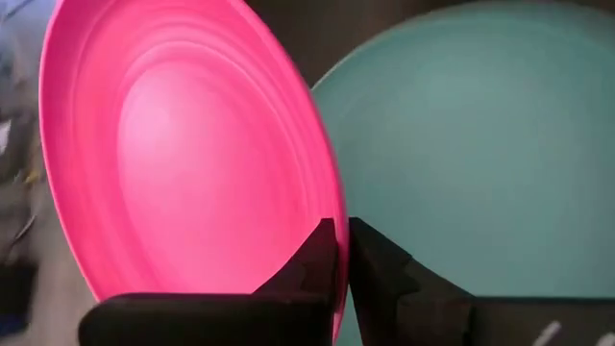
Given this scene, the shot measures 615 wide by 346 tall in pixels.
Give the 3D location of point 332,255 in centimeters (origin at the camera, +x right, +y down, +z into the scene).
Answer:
(0.6, 1.9, 7.6)

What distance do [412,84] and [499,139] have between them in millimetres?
65

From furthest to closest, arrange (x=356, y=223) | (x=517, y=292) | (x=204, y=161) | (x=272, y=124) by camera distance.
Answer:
(x=517, y=292) → (x=204, y=161) → (x=272, y=124) → (x=356, y=223)

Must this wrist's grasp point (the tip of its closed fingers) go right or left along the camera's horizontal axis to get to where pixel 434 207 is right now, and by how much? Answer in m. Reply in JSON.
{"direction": "right", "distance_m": 0.073}

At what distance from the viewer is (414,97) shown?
0.21 metres

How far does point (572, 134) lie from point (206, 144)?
0.633ft

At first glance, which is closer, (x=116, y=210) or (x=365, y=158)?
(x=116, y=210)

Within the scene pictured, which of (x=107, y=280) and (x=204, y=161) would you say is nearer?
(x=204, y=161)

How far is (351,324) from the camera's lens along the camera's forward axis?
0.20m

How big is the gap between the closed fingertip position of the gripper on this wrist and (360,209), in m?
0.11

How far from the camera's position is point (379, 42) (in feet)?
0.71

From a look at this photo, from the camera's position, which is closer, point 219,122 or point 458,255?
point 219,122

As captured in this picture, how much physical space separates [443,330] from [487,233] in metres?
0.18

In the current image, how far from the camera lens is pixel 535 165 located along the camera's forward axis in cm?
17.8

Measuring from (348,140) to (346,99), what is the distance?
30mm

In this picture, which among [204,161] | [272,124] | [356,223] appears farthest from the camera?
[204,161]

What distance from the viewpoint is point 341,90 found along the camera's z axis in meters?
0.23

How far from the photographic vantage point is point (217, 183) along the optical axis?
0.14m

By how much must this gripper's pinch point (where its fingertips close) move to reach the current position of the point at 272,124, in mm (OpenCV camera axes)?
(-25, -40, 14)

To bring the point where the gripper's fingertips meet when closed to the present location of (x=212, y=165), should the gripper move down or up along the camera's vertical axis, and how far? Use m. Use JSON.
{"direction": "up", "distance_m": 0.024}

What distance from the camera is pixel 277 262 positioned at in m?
0.14

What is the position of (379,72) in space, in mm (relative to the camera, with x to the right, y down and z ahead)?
(49, -73, 220)

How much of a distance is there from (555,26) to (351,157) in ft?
0.45

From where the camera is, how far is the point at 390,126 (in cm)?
21.4

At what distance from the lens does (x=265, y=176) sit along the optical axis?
0.13m

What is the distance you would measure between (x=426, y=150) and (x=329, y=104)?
0.08 meters

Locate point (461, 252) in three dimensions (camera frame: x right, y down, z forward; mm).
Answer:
(97, 49, 198)
